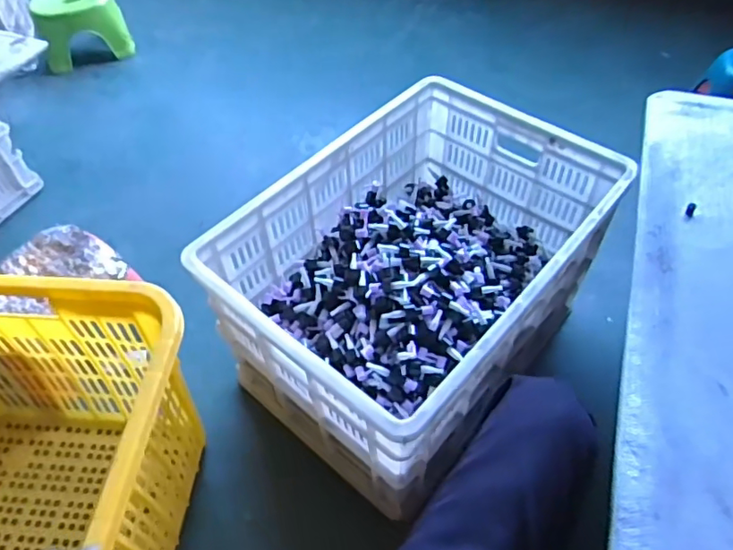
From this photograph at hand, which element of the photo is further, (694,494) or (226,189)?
(226,189)

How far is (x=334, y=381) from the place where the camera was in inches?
29.79

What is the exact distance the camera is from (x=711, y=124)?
3.797ft

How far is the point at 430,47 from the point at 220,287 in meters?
1.682

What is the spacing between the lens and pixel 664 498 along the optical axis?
0.615 metres

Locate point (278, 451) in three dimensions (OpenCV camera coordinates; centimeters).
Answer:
(-17.9, 35.8, 112.9)

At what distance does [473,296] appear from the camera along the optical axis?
1041 millimetres

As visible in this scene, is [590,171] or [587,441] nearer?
[587,441]

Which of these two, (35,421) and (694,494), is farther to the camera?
(35,421)

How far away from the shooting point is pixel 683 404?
71.1cm

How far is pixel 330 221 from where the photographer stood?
1.179 metres

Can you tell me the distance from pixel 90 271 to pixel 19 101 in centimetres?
116.4

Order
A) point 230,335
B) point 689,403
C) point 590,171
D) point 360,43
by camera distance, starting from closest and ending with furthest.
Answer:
1. point 689,403
2. point 230,335
3. point 590,171
4. point 360,43

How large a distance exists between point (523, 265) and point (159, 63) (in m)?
1.690

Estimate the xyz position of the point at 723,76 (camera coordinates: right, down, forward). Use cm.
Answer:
(108.0, -60.0, 168.6)

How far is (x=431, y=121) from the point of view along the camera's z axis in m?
1.300

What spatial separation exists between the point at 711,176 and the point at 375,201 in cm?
65.9

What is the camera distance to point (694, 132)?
1.129 meters

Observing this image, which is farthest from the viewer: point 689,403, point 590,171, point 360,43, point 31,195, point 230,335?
point 360,43

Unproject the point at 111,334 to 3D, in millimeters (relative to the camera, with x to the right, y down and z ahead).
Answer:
(-433, 101, 938)

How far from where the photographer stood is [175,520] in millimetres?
975

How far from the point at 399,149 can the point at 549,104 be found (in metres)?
0.729

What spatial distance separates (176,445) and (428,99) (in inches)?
34.71
